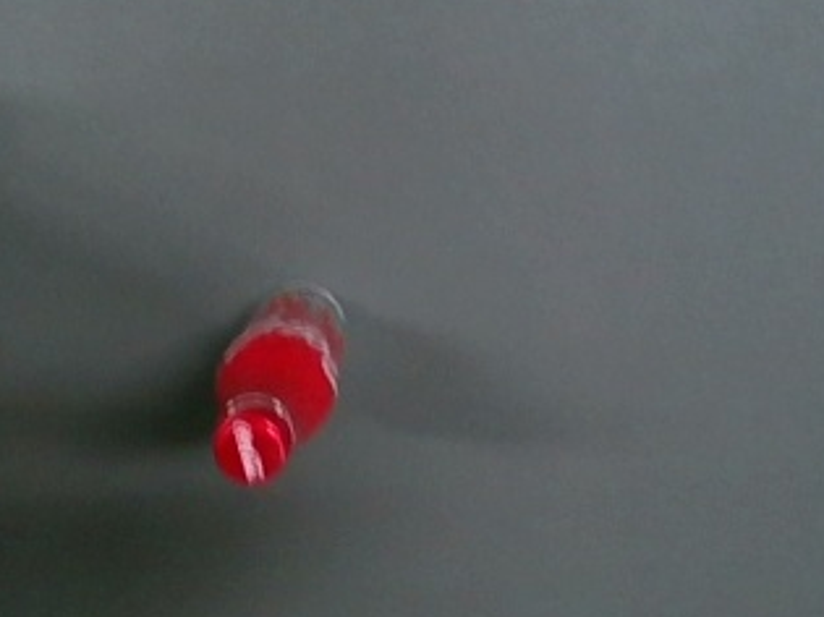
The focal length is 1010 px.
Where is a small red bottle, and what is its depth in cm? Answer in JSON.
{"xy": [278, 375], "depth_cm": 41.7}
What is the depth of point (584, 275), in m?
0.547
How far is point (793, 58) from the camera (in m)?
0.521
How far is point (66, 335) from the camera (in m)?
0.551
